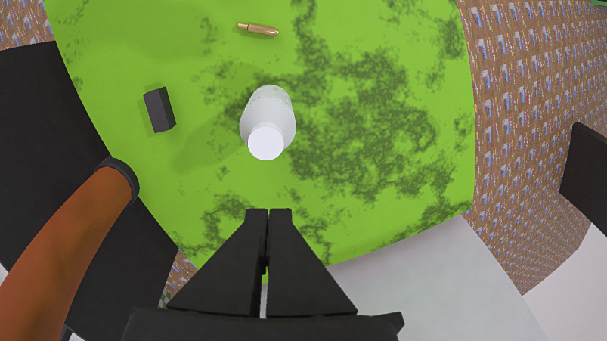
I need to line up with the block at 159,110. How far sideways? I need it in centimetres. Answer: left: 15.7 cm
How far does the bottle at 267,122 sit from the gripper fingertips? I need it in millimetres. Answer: 106 mm
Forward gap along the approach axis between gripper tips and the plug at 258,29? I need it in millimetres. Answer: 217 mm
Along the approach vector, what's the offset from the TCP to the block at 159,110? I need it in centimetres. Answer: 19.8 cm
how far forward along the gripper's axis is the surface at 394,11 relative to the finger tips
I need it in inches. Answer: 9.2 in
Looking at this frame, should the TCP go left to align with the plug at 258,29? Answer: yes
